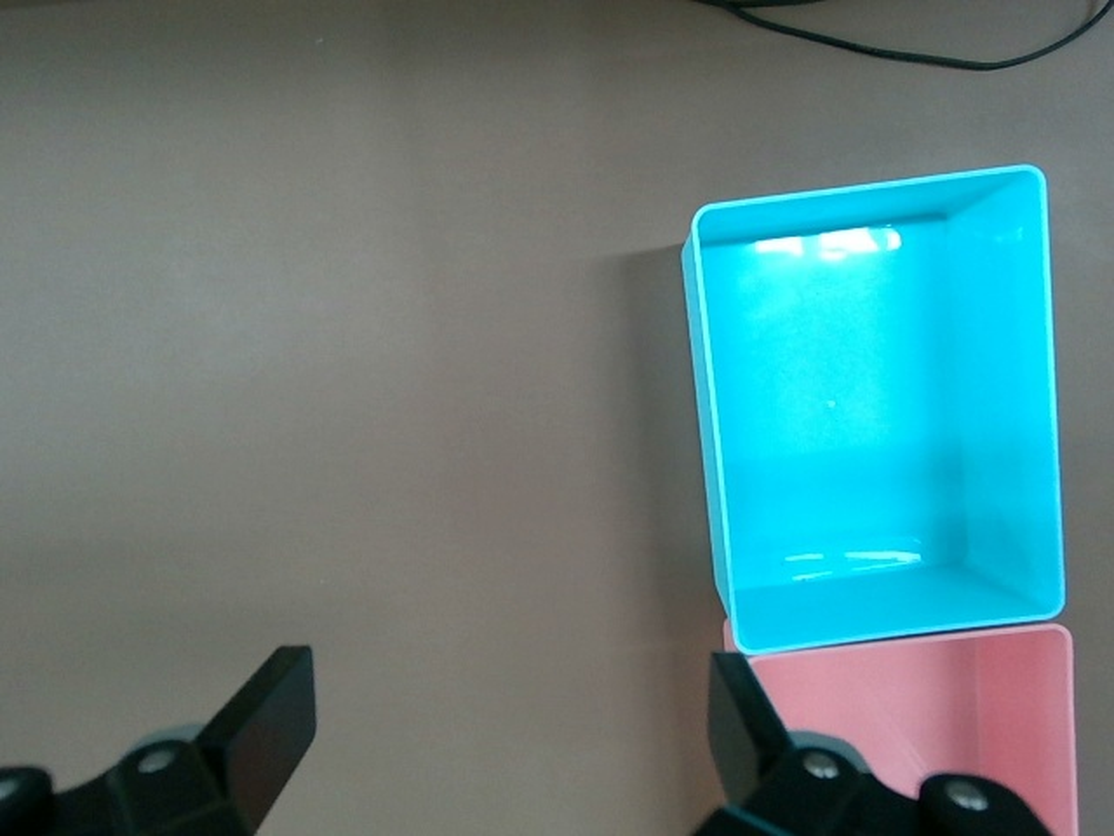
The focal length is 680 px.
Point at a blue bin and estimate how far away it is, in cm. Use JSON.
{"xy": [872, 321], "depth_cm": 56.2}
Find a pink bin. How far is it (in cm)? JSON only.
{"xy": [977, 704], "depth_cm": 59.1}
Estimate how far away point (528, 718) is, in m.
0.59
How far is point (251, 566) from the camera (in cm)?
57.9
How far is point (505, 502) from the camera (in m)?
0.57
